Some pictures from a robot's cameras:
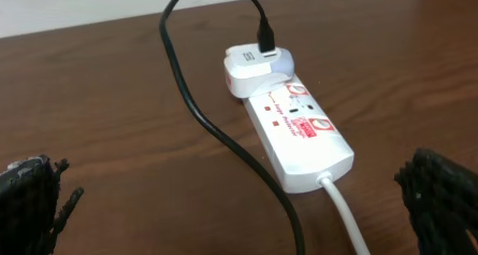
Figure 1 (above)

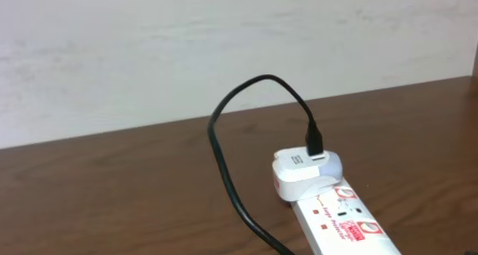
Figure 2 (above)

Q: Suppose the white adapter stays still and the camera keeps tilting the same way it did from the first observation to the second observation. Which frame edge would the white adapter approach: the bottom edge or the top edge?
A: the bottom edge
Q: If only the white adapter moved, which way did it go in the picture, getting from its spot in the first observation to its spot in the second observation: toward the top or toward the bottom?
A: toward the bottom
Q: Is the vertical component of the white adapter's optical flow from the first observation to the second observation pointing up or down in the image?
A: down
